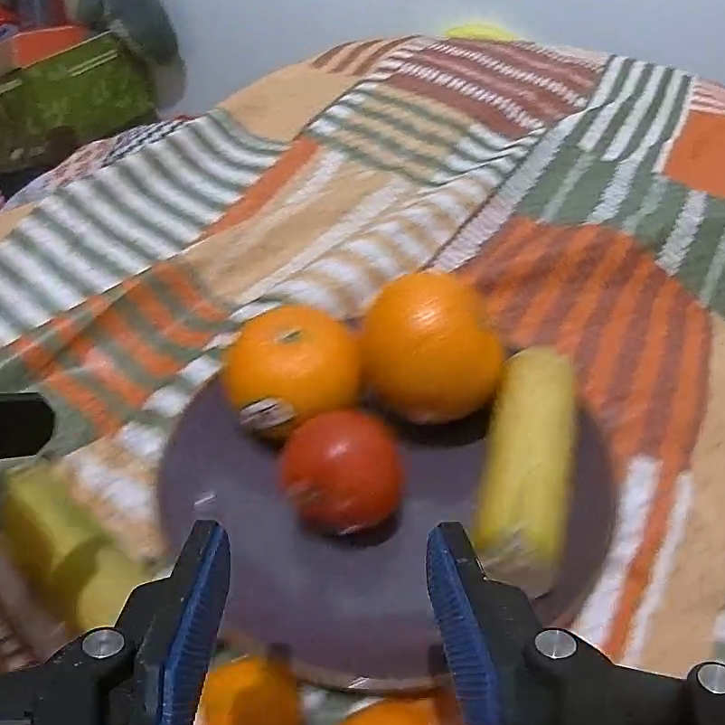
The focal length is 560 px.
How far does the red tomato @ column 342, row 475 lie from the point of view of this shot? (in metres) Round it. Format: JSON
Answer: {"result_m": 0.19}
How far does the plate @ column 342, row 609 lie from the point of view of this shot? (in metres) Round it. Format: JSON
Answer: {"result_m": 0.19}
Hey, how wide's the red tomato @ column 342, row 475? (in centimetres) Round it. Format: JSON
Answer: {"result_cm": 4}
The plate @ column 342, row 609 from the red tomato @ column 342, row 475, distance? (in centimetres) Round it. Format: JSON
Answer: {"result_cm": 5}
